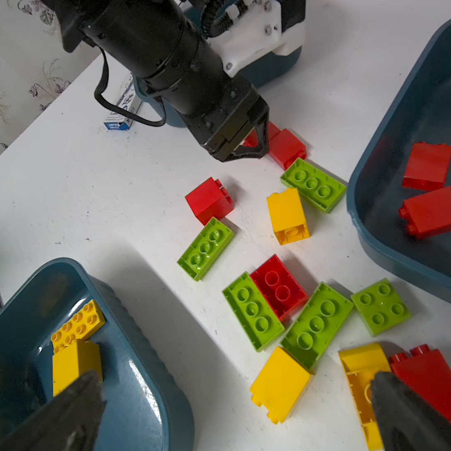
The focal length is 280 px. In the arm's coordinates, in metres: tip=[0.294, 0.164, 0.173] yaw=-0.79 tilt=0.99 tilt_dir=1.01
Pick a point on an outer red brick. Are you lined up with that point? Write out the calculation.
Outer red brick: at (434, 384)
Spot straight below the gripper: (292, 383)
Offset right in the image ≈ 0.091 m
Offset up in the image ≈ -0.002 m
Image right, in the arm's axes = (cos(yaw), sin(yaw)) = (cos(-0.79), sin(-0.79)) = (0.704, -0.710)
Image up, in the arm's axes = (-sin(yaw), cos(yaw)) = (0.710, 0.704)
Move = offset right × image right + offset up × image up = 0.091 × (0.704, -0.710) + (-0.002) × (0.710, 0.704) = (0.063, -0.066) m
New position = tip + move = (0.294, 0.164) + (0.063, -0.066) = (0.357, 0.098) m
Distance to move = √(0.063² + (-0.066)²) = 0.091 m
Lined up (within 0.02 m)? 0.091 ≥ 0.02, so no
